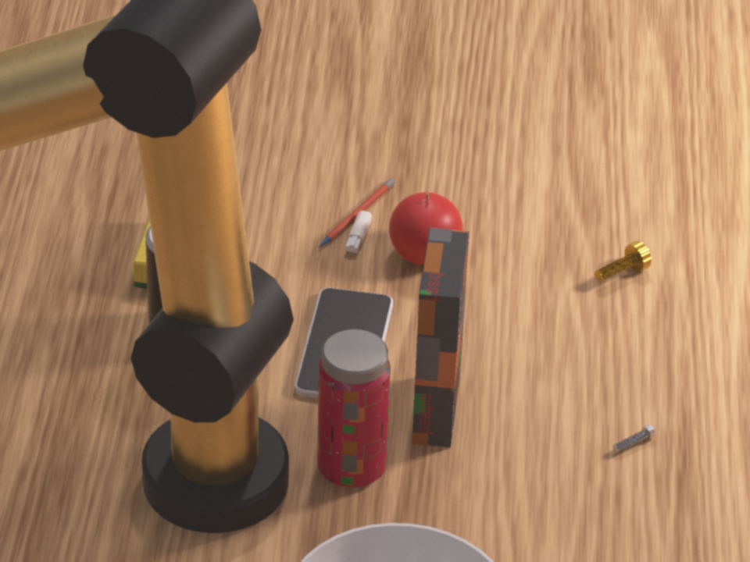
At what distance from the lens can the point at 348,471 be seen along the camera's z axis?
231.8 cm

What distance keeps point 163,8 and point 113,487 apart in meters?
0.52

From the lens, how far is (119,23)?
6.531ft

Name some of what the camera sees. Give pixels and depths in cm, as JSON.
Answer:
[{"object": "pen", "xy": [356, 211], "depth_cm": 261.8}, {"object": "bolt", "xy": [635, 438], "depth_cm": 238.3}]

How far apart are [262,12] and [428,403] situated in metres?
0.69

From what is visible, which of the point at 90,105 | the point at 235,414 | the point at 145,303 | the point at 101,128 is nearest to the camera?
the point at 90,105

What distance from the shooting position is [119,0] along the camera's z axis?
289.4 cm

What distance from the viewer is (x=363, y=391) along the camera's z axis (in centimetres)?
225.6

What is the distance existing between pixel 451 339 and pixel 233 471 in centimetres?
22.1

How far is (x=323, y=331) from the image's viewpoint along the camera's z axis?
8.142 feet

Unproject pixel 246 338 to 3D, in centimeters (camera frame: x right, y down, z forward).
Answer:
(-10.6, 4.7, 218.5)

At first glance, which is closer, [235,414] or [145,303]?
[235,414]

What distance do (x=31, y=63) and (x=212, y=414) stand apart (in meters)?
0.35

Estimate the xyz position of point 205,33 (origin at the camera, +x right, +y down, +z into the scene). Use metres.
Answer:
(-0.129, -0.188, 2.002)

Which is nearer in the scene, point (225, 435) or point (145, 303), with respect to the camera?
point (225, 435)

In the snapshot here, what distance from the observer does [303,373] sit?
7.996 feet

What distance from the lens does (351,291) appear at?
2525 millimetres

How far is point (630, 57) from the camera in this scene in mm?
2838
